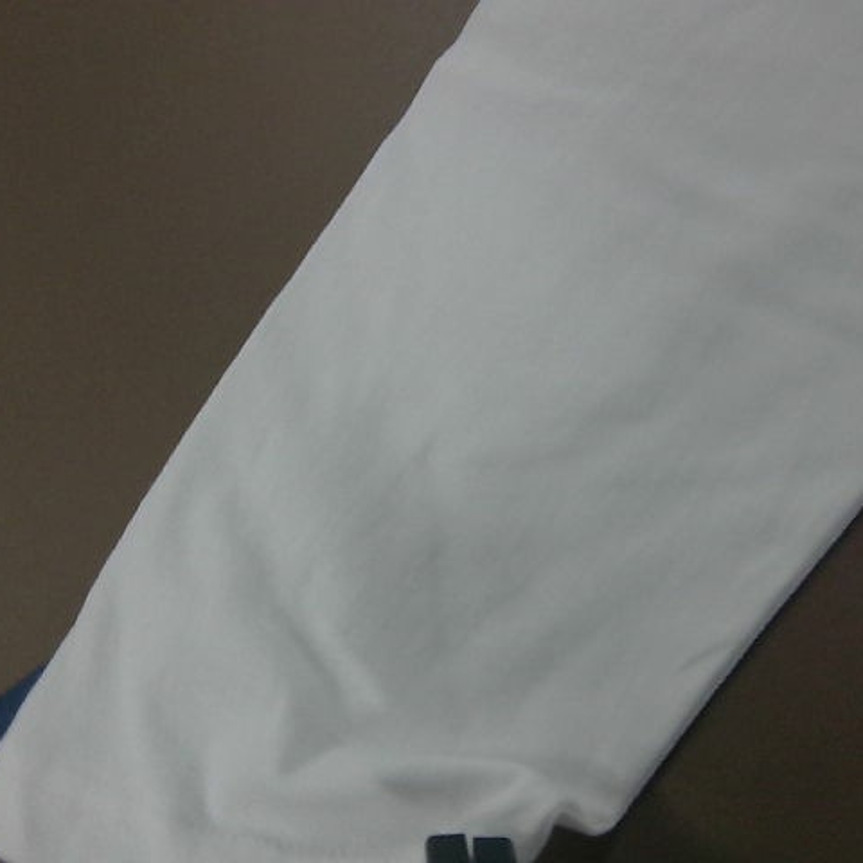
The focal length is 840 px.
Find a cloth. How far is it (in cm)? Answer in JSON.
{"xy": [639, 304], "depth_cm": 21.5}
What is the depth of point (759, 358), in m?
0.20
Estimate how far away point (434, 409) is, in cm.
21.2
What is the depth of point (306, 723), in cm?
18.8
